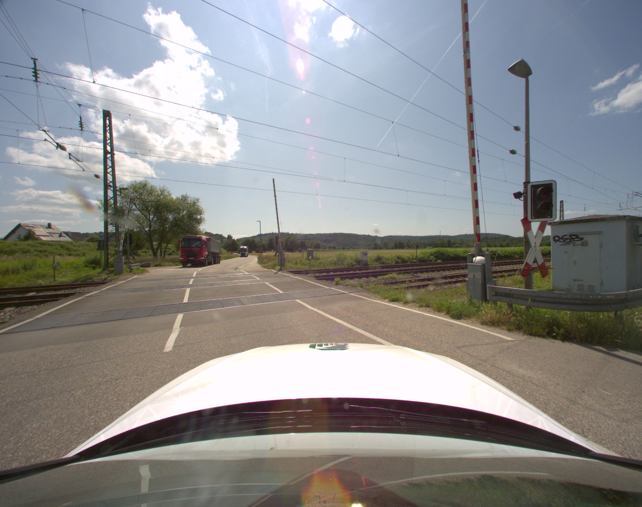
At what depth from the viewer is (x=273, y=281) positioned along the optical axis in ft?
40.5

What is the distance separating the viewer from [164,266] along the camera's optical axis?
28.0 m

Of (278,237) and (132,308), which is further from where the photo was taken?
(278,237)

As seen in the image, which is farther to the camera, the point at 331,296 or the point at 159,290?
the point at 159,290

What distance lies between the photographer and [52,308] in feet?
24.0

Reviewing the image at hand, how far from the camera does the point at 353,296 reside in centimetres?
828

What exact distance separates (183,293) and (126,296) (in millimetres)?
2009

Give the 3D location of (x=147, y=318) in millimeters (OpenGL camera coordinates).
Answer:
(-4562, -1677, -6163)

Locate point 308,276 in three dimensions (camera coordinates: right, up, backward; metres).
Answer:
(-0.99, -1.44, -14.52)

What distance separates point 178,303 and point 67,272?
546 inches

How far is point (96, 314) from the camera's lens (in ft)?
21.4

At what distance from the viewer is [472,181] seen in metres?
5.79

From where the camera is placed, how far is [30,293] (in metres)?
11.1

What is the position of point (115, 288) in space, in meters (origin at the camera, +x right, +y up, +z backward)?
(-9.70, -1.65, -11.06)

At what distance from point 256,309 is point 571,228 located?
408 inches

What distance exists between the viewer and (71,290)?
38.0 feet

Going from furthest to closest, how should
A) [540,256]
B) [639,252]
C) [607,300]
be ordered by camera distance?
1. [639,252]
2. [540,256]
3. [607,300]

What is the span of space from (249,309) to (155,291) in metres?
5.83

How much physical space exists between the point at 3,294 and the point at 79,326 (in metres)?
10.2

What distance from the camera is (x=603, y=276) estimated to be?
730 centimetres

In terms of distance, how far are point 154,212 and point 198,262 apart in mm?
16938

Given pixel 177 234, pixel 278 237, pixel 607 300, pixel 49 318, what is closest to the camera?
pixel 607 300

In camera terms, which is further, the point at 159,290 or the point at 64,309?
the point at 159,290
